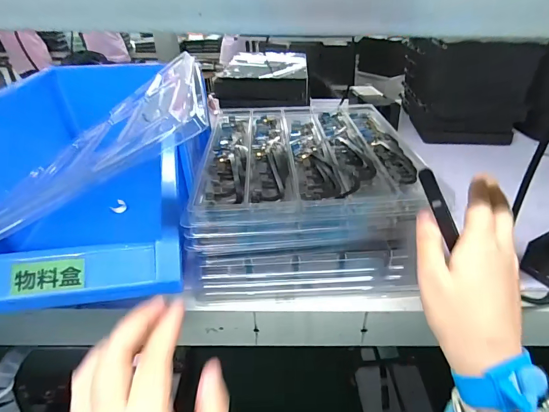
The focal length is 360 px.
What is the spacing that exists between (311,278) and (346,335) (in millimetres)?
65

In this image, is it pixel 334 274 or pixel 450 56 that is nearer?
pixel 334 274

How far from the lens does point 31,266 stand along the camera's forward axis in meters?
0.289

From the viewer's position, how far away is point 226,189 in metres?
0.318

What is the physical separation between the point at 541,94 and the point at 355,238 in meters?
0.472

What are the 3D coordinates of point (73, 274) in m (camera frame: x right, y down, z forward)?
(-0.151, 0.052, 0.291)

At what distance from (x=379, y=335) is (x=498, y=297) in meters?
0.136

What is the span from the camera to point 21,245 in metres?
0.368

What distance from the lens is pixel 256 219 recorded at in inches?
11.82

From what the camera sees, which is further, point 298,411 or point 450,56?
point 298,411

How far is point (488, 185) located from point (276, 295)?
7.93 inches

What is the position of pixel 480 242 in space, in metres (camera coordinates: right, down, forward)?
(0.134, 0.024, 0.221)

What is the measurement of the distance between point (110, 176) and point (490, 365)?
423 mm

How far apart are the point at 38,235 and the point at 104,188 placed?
0.278 ft

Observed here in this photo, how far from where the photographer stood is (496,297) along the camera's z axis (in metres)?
0.214

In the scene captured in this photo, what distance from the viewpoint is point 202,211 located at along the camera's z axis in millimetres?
283

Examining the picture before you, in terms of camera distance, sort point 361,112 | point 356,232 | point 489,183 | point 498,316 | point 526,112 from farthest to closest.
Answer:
point 526,112 > point 361,112 > point 356,232 > point 489,183 > point 498,316

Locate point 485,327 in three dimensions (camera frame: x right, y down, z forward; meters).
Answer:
(0.130, 0.075, 0.210)

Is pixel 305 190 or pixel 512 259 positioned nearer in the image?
pixel 512 259

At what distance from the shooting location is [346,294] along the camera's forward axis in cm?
32.3

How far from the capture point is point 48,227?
39.1 cm

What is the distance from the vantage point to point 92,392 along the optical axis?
206mm

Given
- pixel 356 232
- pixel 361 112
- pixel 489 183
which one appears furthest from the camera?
pixel 361 112
